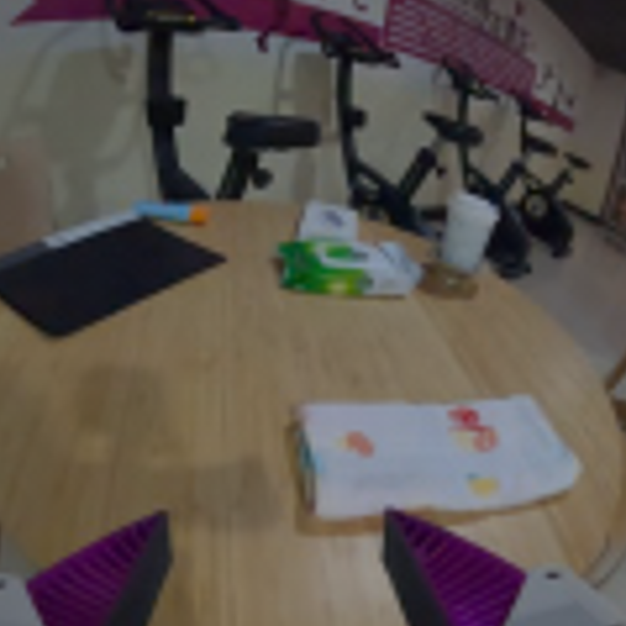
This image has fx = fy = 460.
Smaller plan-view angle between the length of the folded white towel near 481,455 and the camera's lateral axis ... 14 deg
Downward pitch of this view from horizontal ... 30 deg
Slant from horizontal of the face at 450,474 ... 2 deg
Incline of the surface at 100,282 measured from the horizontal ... 3 deg
